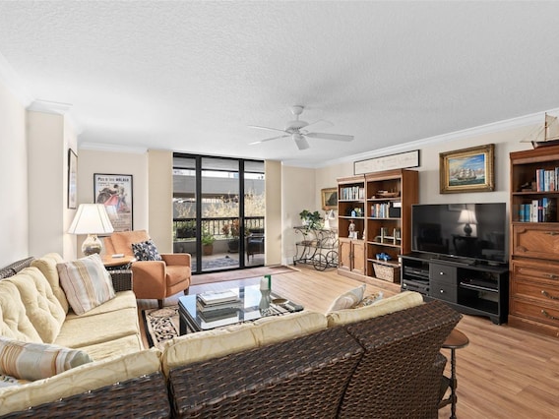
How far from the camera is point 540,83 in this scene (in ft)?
8.37

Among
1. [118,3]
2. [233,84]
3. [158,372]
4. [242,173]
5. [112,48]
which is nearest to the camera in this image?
[158,372]

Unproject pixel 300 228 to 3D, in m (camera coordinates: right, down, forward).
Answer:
(0.49, 0.44, 7.07)

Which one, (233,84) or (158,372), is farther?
(233,84)

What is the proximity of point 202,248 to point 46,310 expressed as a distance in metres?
4.07

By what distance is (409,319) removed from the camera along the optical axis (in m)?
1.40

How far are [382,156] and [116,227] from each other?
4.81m

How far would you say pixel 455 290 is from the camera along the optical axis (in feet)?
12.3

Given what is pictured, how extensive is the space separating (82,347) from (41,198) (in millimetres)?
1882

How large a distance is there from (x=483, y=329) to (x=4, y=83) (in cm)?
490

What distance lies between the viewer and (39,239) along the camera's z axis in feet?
10.4

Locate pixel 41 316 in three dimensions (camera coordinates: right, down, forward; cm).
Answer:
(-150, 68, 203)

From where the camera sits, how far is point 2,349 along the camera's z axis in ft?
3.95

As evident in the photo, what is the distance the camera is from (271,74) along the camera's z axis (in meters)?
2.47

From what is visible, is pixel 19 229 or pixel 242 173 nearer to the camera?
pixel 19 229

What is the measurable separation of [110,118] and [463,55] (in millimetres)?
3642

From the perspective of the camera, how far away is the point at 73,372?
37.0 inches

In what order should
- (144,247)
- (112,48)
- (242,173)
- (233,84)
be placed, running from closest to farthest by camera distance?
(112,48) < (233,84) < (144,247) < (242,173)

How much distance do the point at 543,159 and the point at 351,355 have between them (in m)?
3.26

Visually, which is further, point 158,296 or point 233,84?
point 158,296

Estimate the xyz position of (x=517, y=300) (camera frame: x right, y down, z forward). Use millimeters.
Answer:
(2552, 978, 3204)

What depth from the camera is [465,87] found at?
267cm

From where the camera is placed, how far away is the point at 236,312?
2.73m
